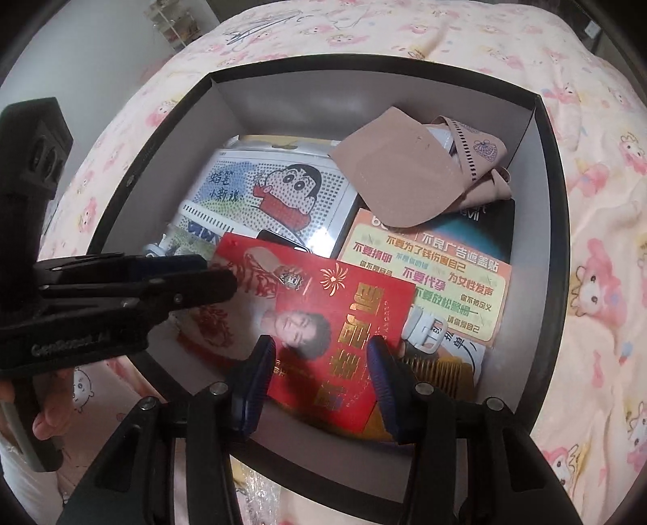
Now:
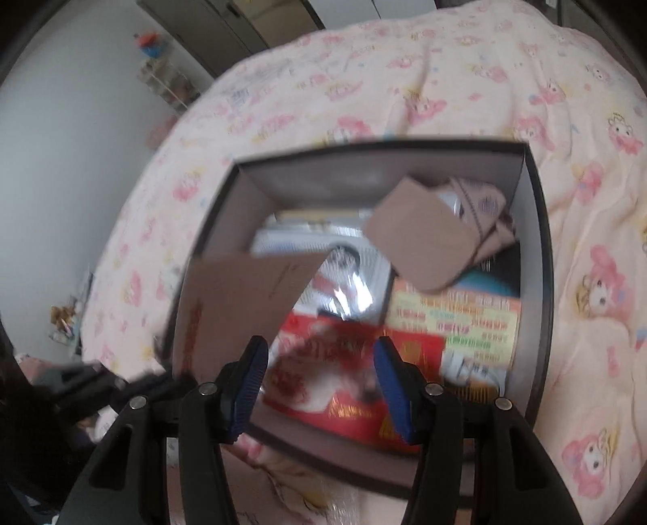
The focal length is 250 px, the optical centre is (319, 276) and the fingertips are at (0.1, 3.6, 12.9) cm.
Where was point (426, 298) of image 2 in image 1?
[395, 237]
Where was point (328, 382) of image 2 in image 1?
[257, 323]
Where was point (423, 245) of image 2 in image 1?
[399, 176]
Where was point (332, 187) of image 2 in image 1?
[308, 111]
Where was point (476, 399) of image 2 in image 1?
[444, 376]
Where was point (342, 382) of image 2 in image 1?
[275, 325]
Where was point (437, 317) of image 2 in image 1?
[406, 262]
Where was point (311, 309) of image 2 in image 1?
[253, 232]
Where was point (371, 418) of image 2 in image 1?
[304, 379]
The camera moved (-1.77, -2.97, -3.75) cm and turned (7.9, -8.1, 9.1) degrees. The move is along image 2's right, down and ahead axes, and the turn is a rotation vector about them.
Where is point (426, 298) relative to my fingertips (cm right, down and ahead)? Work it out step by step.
Match in image 1: (395, 237)
Lens distortion: too large to triangulate
Depth by eye ~ 18.0 cm
Right of the camera ~ 8.2 cm
Down from the camera ~ 1.7 cm
Offset = (right, down, depth) - fingertips = (8.2, 1.7, 18.0) - (0.1, 3.6, 12.9) = (8.1, -1.9, 5.1) cm
Would the fingertips close on that exact spot? no
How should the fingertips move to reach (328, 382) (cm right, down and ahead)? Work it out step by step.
Match in image 1: (257, 323)
Lens distortion: too large to triangulate
Depth by eye ~ 18.0 cm
Right of the camera ~ 0.7 cm
Down from the camera ~ 8.2 cm
Offset = (right, down, depth) - fingertips = (0.7, 8.2, 18.0) - (0.1, 3.6, 12.9) = (0.6, 4.6, 5.1) cm
Would the fingertips close on that exact spot? no
